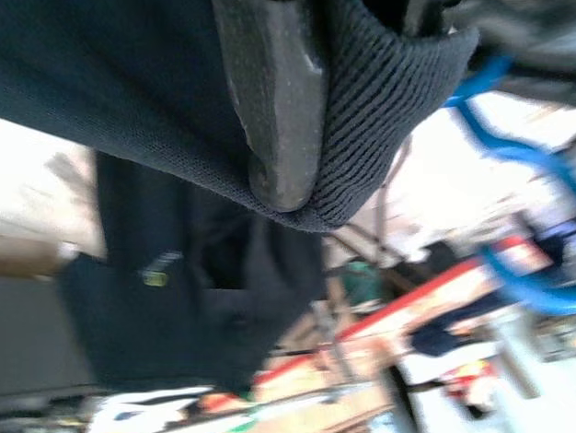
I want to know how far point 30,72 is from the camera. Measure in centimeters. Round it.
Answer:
About 13 cm.
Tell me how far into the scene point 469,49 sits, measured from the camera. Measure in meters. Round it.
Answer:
Point 469,49 sits about 0.08 m away.
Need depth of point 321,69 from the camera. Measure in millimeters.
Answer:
Around 74 mm.
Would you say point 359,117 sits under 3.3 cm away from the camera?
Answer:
no
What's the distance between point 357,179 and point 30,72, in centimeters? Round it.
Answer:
It comes to 13 cm.
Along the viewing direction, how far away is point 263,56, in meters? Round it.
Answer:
Approximately 0.07 m.
